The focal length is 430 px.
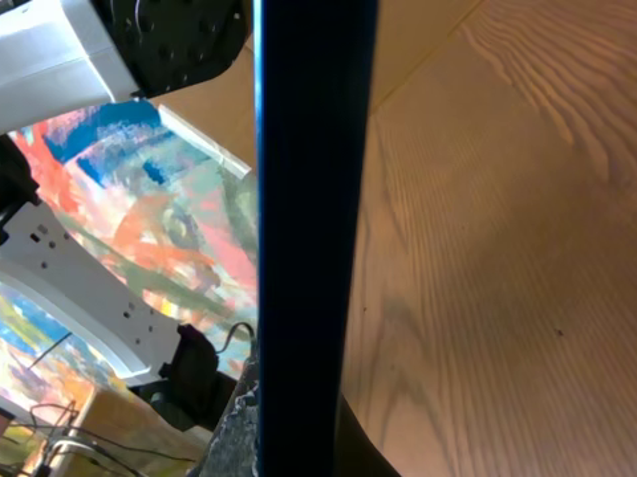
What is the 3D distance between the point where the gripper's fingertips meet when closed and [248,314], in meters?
1.095

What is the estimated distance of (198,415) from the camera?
1.406 feet

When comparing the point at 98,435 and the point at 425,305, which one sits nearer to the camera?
the point at 425,305

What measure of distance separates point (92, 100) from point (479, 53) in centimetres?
56.6

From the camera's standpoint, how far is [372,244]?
21.98 inches

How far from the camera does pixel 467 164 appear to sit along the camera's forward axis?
1.618 ft

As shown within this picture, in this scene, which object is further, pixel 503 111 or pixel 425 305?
pixel 503 111

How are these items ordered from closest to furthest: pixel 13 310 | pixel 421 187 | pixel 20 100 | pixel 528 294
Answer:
pixel 20 100 < pixel 528 294 < pixel 421 187 < pixel 13 310

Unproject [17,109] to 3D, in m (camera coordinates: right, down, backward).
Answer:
(-0.159, -0.069, -0.211)

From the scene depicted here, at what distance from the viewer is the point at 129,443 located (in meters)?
1.403

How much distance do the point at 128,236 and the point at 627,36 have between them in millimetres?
996

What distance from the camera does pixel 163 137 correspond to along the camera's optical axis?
2.954ft

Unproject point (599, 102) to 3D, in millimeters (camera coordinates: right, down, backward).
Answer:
(239, -117, -392)

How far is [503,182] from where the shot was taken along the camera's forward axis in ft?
1.410

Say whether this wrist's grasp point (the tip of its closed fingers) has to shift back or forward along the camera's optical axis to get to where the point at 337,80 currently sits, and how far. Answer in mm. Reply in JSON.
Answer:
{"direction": "back", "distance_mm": 56}

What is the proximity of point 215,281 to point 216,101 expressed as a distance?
48.4cm

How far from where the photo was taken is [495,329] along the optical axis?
13.45 inches

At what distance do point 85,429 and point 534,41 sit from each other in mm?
1571

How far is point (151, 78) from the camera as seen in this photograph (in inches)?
7.60

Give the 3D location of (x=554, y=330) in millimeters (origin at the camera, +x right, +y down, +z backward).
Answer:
(157, 62, -305)

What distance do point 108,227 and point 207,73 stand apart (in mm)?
955

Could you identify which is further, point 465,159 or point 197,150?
point 197,150

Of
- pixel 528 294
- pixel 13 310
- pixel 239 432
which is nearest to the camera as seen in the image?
pixel 239 432

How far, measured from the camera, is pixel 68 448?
1278 mm

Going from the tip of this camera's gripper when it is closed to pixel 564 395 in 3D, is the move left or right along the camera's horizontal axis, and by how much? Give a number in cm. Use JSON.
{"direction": "right", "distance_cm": 15.8}

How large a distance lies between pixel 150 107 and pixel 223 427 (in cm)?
91.8

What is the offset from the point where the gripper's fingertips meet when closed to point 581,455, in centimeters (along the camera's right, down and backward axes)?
(15.4, 8.5, -15.7)
